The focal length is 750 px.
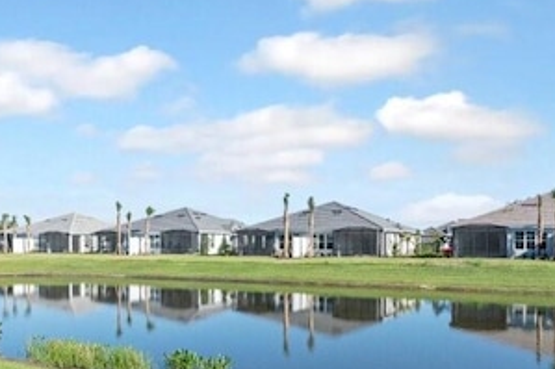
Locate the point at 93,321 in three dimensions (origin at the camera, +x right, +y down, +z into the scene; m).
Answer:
(-7.30, 5.47, 29.24)

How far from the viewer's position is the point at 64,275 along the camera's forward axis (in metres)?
55.2

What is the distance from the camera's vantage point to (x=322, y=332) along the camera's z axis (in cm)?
2577

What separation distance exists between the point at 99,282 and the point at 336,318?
998 inches

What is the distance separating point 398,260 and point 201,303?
21912 millimetres

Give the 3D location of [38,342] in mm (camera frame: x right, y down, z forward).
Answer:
(-6754, 4454, 20667)

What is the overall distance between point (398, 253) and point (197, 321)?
49.0 m

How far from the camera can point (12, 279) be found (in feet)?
174

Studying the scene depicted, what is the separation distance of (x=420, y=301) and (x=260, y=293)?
30.2ft

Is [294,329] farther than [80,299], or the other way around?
[80,299]

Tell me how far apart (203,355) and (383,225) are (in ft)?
178

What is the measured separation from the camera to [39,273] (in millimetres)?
55834

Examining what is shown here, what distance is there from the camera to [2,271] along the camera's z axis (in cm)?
5576

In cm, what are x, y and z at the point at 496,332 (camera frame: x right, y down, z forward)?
(758, 517, 2588)

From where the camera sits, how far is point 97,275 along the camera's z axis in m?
55.3

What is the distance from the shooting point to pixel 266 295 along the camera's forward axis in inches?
1589

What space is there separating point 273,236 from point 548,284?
41128mm

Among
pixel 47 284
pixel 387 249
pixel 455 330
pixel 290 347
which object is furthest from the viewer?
pixel 387 249

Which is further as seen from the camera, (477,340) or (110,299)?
(110,299)

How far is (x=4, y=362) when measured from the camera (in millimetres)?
16107

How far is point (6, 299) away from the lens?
125 ft

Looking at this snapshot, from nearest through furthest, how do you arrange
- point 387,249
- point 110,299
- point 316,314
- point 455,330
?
point 455,330 < point 316,314 < point 110,299 < point 387,249

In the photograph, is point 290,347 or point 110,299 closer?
point 290,347
